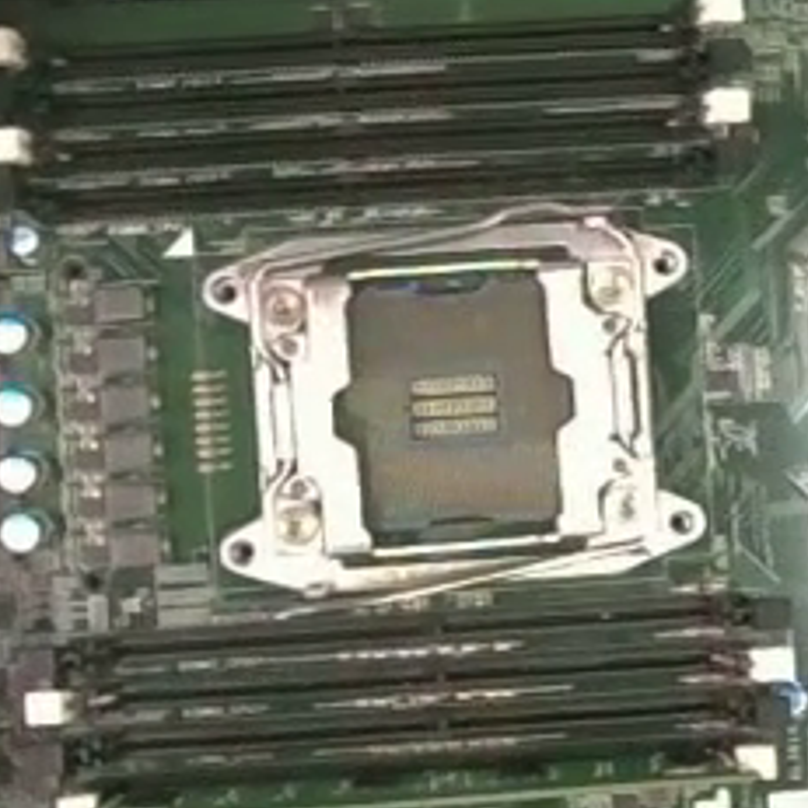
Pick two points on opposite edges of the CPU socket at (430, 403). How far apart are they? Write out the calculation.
Actual span: about 8.4 cm
Opposite edges: (258, 415), (648, 389)
Apparent span = sqrt((648 - 258)^2 + (415 - 389)^2) = 391 px
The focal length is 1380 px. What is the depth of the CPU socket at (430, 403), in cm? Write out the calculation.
Distance = focal length * actual span / apparent span = 1380 * 8.4 / 391 = 29.6 cm
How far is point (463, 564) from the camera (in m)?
0.30
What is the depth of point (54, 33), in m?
0.29
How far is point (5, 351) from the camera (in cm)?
28.8
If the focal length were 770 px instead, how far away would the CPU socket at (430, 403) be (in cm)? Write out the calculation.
Distance = focal length * actual span / apparent span = 770 * 8.4 / 391 = 16.5 cm
